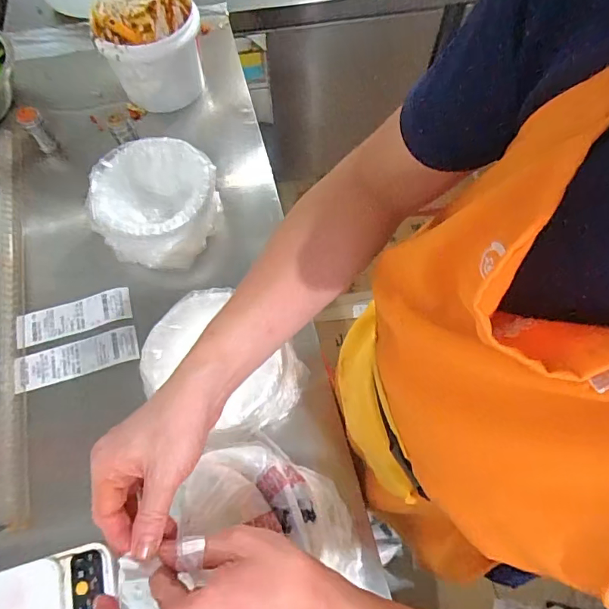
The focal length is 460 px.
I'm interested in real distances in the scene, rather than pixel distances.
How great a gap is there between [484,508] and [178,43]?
2.596 feet

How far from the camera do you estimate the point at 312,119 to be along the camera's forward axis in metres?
1.329

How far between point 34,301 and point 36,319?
55mm

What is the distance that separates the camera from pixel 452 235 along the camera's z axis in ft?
0.904

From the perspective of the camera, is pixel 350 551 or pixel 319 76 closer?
pixel 350 551

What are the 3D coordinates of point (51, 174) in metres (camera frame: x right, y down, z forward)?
(-0.480, -0.249, 0.851)

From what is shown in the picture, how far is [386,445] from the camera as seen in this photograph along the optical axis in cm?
46.6

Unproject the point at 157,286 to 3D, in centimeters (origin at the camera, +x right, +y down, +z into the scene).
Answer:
(-26.6, -3.6, 82.8)

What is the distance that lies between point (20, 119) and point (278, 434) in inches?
27.19

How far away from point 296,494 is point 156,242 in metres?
0.401

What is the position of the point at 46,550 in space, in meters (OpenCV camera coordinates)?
(-0.334, 0.314, 0.616)

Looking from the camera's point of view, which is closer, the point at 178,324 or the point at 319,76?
the point at 178,324

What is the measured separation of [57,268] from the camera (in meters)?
0.763

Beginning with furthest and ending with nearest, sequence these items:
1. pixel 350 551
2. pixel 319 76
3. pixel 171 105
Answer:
pixel 319 76 > pixel 171 105 > pixel 350 551

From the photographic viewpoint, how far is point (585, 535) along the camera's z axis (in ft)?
0.833

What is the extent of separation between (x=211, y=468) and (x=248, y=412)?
7.9 centimetres

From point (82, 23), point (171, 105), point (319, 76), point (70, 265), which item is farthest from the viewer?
point (319, 76)

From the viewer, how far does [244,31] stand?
3.388 feet

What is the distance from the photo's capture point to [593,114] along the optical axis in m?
0.199

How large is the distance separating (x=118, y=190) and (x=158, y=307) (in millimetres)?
242

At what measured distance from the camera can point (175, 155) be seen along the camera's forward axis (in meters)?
0.727

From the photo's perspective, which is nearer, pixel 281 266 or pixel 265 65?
pixel 281 266

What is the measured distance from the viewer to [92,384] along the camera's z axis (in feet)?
2.264
